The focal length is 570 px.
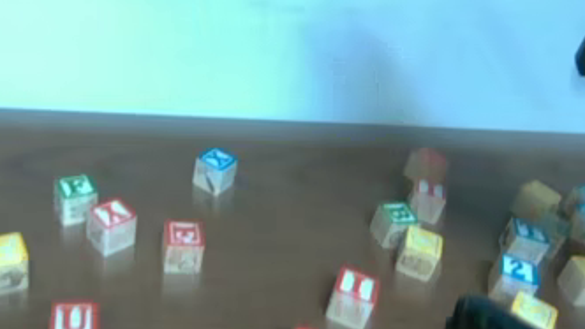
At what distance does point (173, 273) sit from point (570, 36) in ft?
1.857

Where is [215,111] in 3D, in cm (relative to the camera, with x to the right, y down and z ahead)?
(-9.1, -6.2, 66.5)

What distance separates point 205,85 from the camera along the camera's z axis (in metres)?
0.642

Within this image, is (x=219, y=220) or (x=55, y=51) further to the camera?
(x=55, y=51)

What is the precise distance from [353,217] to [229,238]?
13.2 centimetres

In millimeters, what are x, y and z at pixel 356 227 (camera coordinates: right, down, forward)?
(58, 59, 564)

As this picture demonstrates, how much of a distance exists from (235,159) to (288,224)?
7.9 cm

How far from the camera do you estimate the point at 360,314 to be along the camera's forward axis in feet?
1.474

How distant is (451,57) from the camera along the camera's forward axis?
0.712 metres

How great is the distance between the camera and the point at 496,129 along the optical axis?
80.0cm

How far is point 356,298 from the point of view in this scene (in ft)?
1.459

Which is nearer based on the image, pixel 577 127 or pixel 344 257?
pixel 344 257

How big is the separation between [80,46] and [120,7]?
6.1 centimetres

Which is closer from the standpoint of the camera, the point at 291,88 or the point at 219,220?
the point at 219,220

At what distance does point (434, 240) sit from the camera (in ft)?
1.721

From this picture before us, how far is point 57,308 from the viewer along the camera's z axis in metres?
0.365

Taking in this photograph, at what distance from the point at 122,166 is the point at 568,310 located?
0.418 metres

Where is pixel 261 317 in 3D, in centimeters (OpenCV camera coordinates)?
(-2.5, 11.6, 44.7)

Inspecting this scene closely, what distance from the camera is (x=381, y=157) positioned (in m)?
0.678

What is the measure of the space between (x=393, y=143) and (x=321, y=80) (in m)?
0.117

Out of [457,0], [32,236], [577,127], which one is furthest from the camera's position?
[577,127]

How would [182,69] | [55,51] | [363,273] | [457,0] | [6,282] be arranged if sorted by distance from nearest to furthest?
[6,282] < [363,273] < [55,51] < [182,69] < [457,0]

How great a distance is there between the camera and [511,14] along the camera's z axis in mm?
699
